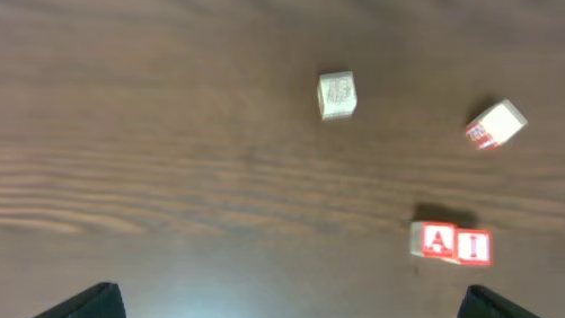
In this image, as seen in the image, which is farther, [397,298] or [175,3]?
[175,3]

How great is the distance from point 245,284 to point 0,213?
24.3cm

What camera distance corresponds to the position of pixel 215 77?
372mm

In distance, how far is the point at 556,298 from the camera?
13.17 inches

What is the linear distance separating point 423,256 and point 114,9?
1.298 ft

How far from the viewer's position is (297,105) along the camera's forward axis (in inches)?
14.43

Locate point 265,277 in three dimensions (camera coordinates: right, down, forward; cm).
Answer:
(-1.6, 11.1, 33.8)

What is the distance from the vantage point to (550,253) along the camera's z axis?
1.122ft

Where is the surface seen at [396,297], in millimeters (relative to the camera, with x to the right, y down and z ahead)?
(106, 129, 335)

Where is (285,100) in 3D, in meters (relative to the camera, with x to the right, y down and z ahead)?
(0.004, -0.057, 0.367)

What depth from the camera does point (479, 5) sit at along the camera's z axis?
386mm

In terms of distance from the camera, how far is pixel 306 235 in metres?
0.34

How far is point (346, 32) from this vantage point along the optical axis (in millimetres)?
380

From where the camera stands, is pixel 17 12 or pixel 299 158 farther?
pixel 17 12

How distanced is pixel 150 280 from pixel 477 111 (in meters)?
0.36

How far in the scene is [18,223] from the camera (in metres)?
0.35

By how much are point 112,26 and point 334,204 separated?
288mm

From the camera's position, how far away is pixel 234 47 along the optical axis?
37.7 cm

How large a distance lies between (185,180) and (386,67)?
230mm

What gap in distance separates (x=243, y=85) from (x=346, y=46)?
4.44 inches

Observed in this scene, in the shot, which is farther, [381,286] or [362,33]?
[362,33]
